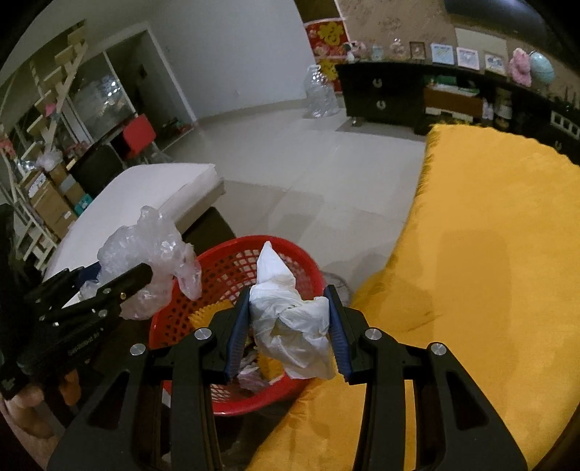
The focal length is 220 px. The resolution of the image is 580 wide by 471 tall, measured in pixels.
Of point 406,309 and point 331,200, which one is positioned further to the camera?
point 331,200

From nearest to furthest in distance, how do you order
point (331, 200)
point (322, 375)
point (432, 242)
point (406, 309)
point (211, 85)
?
point (322, 375) < point (406, 309) < point (432, 242) < point (331, 200) < point (211, 85)

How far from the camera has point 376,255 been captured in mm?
659

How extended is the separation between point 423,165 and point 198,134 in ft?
9.756

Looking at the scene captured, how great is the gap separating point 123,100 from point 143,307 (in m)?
3.630

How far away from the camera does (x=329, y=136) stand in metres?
1.280

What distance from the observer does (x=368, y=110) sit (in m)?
1.118

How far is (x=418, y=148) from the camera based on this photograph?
0.942 meters

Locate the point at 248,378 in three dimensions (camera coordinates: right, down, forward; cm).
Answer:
(-5.1, 17.5, 24.0)

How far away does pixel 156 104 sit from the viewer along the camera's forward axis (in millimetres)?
3184

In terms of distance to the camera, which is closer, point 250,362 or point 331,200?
point 250,362

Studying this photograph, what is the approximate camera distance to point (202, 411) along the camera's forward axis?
4.3cm

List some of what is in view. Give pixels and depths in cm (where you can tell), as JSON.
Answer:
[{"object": "crumpled white paper wad", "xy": [290, 311], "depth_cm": 9.7}, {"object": "table", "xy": [489, 253]}, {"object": "basket", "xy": [217, 286], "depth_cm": 30.2}]

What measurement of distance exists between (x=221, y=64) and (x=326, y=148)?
74.67 inches

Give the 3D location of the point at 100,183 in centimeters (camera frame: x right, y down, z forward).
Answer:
(-179.4, -52.7, 152.3)

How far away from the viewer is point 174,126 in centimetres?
323.3

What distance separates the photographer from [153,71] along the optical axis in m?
2.448

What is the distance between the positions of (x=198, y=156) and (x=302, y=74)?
122.1cm
